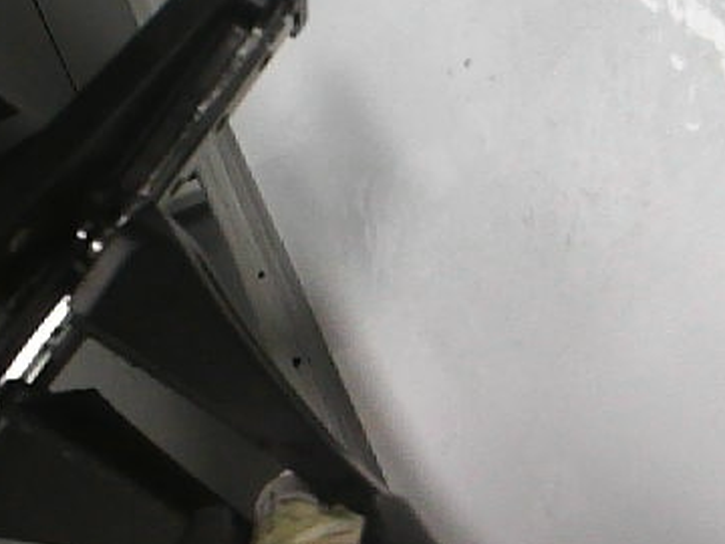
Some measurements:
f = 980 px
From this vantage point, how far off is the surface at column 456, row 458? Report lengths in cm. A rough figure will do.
Relative to the camera, the surface at column 456, row 458 sits at a depth of 25 centimetres.
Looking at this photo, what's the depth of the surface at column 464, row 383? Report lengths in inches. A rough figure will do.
The surface at column 464, row 383 has a depth from the camera of 10 inches.
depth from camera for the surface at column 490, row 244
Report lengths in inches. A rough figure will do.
The distance from the camera to the surface at column 490, row 244 is 10 inches.
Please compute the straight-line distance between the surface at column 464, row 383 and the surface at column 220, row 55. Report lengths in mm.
The distance separating the surface at column 464, row 383 and the surface at column 220, row 55 is roughly 118 millimetres.
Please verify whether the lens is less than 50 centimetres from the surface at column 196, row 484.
Yes
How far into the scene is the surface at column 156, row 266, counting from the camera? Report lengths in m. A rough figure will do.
The range from the camera to the surface at column 156, row 266 is 0.17 metres.
